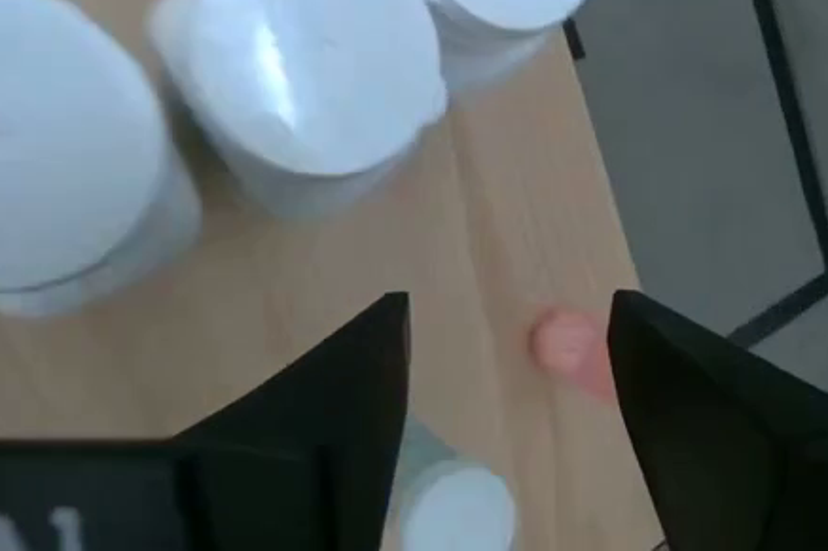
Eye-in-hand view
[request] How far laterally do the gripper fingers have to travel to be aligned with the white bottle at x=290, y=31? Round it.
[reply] 0.04 m left
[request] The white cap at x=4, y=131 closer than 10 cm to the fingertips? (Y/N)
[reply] Y
